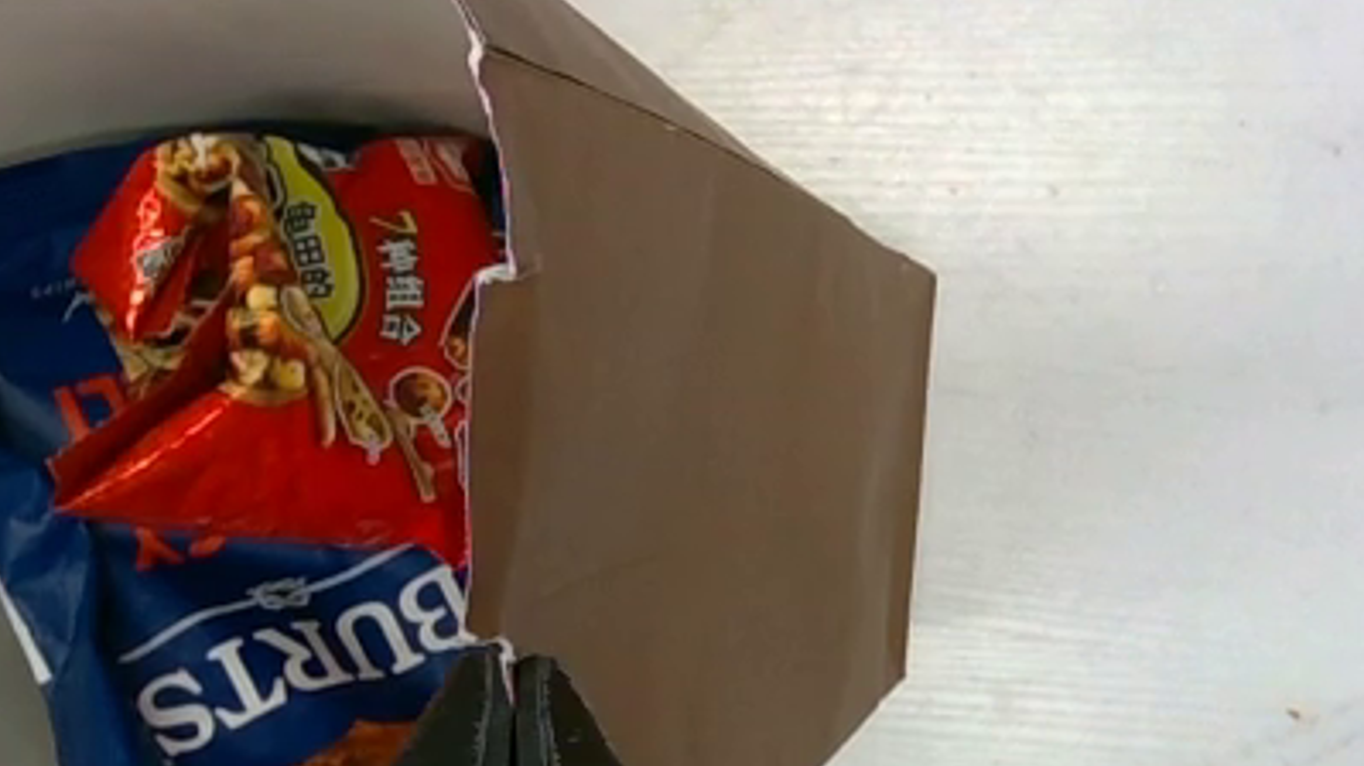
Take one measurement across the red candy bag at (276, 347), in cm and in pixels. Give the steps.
Physical span ≈ 7.5 cm
Edges: (255, 536), (300, 145)
Span in the image = sqrt((300 - 255)^2 + (536 - 145)^2) = 394 px
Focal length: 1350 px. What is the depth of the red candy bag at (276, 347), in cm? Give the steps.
Distance from the camera = focal length * physical span / span in the image = 1350 * 7.5 / 394 = 25.7 cm
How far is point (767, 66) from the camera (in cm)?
39.5
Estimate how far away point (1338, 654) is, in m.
0.384
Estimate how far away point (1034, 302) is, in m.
0.389
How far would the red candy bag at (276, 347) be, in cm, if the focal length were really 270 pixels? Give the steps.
Distance from the camera = focal length * physical span / span in the image = 270 * 7.5 / 394 = 5.1 cm
